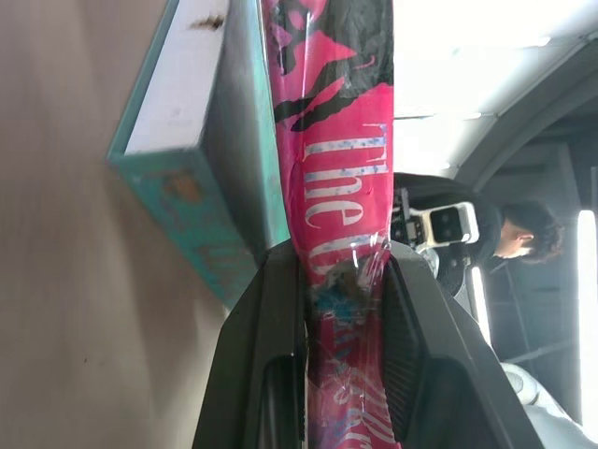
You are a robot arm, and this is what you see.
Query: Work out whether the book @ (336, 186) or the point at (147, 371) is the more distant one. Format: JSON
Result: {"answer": "point at (147, 371)"}
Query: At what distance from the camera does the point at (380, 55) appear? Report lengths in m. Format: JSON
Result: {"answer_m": 0.063}
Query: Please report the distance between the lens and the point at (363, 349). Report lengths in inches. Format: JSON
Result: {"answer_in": 3.0}
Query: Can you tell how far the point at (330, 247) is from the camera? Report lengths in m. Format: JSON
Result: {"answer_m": 0.070}
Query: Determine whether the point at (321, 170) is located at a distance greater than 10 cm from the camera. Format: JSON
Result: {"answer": false}
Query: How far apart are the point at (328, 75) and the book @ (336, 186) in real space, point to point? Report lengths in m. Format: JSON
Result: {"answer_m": 0.019}
